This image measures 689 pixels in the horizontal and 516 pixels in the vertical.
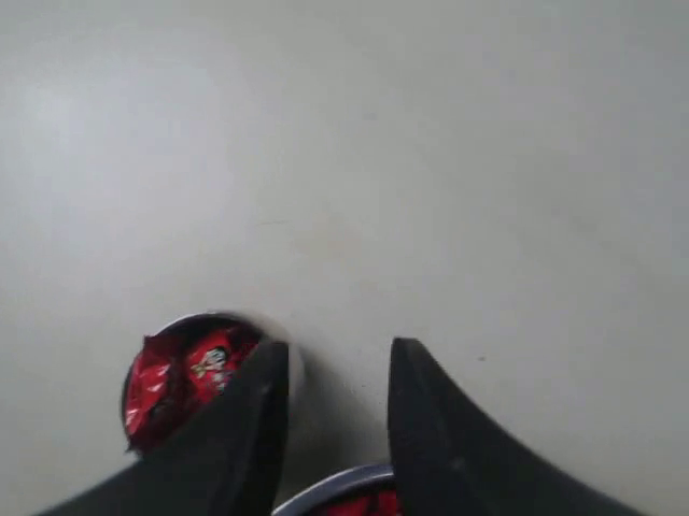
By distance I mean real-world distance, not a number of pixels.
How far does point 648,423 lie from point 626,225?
106mm

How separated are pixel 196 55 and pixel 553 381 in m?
0.28

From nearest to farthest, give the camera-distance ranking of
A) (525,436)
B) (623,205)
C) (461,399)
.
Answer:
(461,399) < (525,436) < (623,205)

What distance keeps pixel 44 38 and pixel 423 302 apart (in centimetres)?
28.3

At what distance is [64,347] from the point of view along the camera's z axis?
291mm

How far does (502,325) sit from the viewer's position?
0.953 feet

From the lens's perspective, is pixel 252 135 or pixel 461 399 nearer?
pixel 461 399

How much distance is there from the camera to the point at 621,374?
11.21 inches

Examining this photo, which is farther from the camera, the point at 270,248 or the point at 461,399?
the point at 270,248

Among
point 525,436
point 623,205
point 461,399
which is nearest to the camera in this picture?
point 461,399

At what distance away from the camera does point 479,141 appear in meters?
0.31

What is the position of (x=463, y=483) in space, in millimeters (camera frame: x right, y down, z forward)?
(15, 31, 66)

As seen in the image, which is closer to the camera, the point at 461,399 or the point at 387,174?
the point at 461,399

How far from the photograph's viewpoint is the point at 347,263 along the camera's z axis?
29.9cm

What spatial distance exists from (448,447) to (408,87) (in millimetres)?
273

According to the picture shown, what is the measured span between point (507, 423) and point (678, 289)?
12.0cm

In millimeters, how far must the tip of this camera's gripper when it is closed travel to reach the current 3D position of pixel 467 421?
43

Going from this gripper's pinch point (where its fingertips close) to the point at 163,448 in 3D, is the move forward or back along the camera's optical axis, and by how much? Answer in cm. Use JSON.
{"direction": "back", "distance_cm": 4.6}

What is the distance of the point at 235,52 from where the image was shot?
0.33 metres

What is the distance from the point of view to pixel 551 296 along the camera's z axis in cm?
29.3

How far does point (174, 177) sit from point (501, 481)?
0.28 meters

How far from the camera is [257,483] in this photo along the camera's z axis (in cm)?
8.1

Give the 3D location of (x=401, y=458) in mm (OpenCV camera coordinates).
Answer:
(11, 43, 104)

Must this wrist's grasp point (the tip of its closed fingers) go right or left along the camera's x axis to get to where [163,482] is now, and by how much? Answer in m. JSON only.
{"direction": "left", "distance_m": 0.021}

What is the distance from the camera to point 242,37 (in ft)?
1.08

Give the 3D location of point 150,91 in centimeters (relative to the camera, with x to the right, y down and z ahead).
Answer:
(-11.7, -8.7, 32.3)

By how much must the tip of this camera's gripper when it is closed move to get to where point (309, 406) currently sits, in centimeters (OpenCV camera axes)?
(-1.7, 6.0, 16.3)
